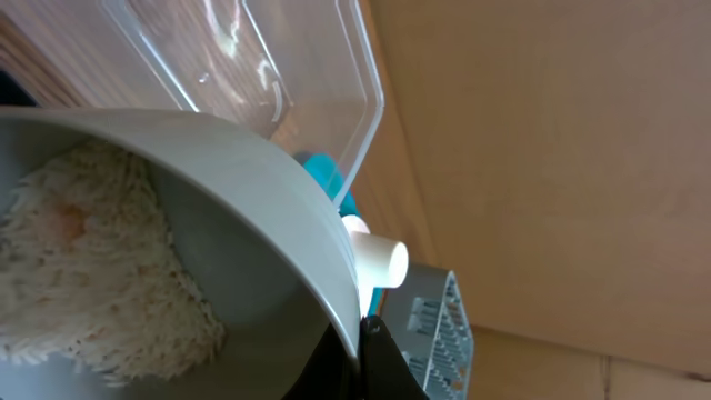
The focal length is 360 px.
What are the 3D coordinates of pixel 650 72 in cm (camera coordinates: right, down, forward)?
(37.1, -16.2, 45.0)

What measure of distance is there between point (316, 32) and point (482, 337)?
3.955 ft

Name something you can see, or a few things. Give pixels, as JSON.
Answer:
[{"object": "rice", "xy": [90, 267]}]

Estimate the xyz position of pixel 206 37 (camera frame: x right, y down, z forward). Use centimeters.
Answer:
(-11.7, -12.7, 27.8)

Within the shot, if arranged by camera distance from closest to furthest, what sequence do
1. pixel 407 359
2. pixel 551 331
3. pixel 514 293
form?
pixel 407 359, pixel 514 293, pixel 551 331

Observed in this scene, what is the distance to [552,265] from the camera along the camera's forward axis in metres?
0.826

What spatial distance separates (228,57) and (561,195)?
609 millimetres

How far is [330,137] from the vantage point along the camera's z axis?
338mm

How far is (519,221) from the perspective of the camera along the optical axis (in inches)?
29.72

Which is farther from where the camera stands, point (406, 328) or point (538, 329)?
point (538, 329)

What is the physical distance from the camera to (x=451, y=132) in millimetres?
634

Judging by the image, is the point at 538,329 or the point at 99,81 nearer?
the point at 99,81

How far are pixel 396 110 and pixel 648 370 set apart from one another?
1.084 metres

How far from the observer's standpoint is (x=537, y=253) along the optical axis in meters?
0.818

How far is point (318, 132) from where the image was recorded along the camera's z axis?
1.168ft

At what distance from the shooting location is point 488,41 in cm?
49.1

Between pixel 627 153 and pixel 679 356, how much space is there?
2.494 ft

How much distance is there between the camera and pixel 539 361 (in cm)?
113.7
